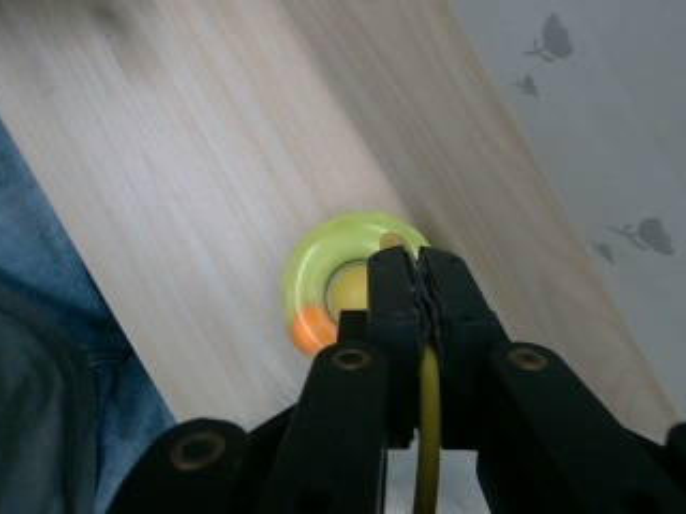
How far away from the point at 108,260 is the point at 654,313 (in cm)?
31.4

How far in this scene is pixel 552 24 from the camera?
188 mm

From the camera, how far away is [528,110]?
0.808ft

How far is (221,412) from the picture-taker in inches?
11.53

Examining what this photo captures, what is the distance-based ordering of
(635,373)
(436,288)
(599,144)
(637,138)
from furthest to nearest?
(635,373), (599,144), (637,138), (436,288)

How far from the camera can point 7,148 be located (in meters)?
0.319

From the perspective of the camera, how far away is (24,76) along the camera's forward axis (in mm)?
302

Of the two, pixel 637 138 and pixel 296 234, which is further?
pixel 296 234

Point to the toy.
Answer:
(339, 281)

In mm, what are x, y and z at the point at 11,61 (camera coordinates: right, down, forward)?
(-207, -123, 303)

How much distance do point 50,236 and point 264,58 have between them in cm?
19.0

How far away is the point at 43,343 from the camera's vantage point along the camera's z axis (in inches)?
12.39

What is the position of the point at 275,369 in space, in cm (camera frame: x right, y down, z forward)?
(-4.1, 7.0, 29.1)

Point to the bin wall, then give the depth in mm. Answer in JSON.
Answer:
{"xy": [669, 161], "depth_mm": 163}

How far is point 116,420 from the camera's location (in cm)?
33.4

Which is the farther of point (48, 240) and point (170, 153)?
point (48, 240)

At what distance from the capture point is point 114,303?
0.978 feet

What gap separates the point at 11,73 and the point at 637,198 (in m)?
0.363

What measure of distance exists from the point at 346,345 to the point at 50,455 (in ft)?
1.003
